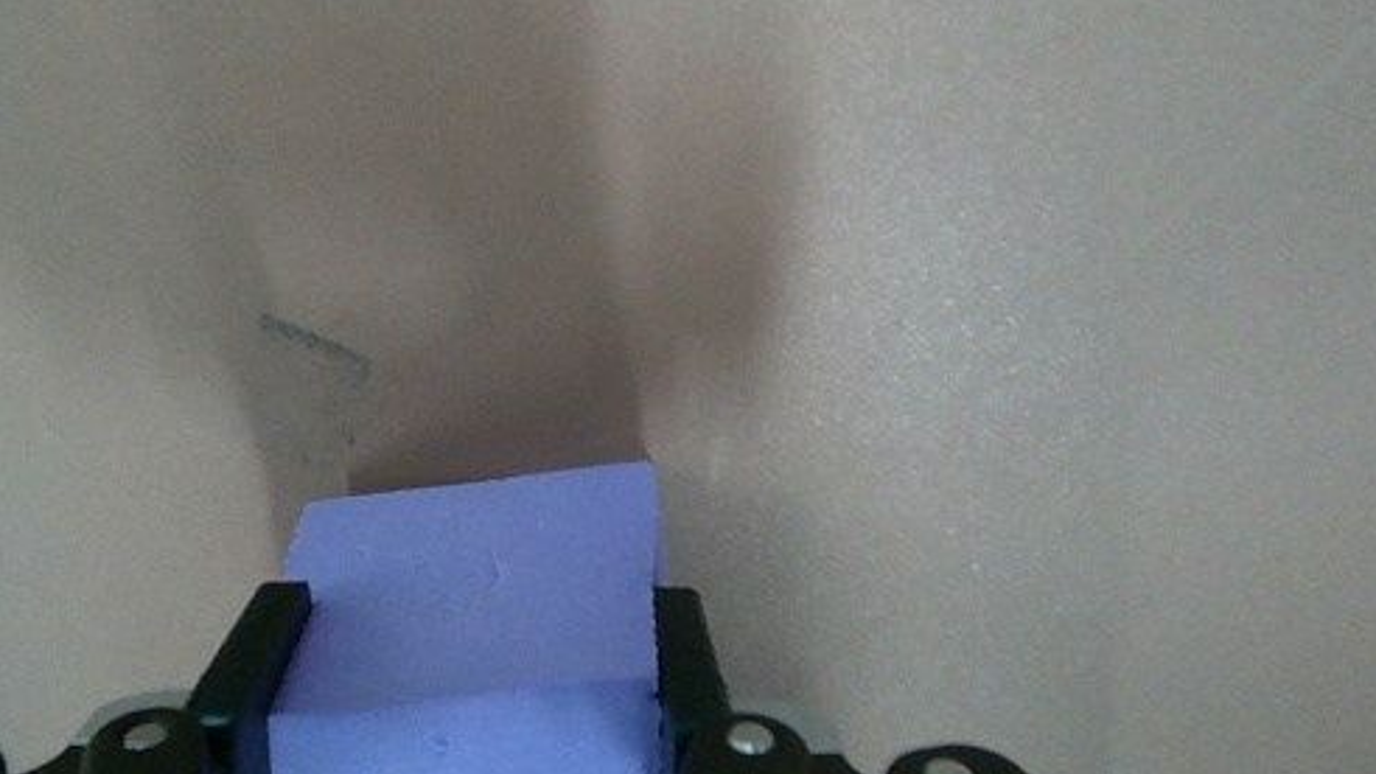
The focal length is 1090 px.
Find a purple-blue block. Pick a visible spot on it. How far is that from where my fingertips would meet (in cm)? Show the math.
Where the fingertips would meet: pixel (476, 683), depth ≈ 16.4 cm
Purple-blue block: pixel (463, 710), depth ≈ 13.4 cm
Ahead = object depth - fingertip depth = 13.4 - 16.4 = -3.0 cm
Right of the fingertips ≈ 0.0 cm
Down from the fingertips ≈ -0.8 cm
Distance = √(ahead² + right² + down²) = √((-3.0)² + 0.0² + (-0.8)²) = 3.1 cm
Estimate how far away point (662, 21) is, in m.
0.160
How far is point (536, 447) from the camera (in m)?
0.183
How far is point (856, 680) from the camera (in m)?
0.190
